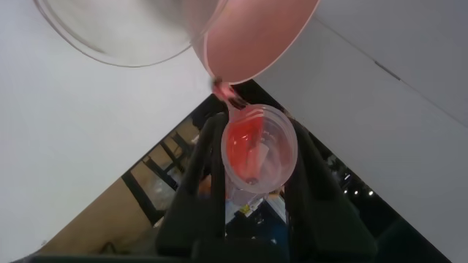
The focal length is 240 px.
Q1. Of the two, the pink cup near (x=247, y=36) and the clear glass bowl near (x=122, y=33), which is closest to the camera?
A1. The clear glass bowl

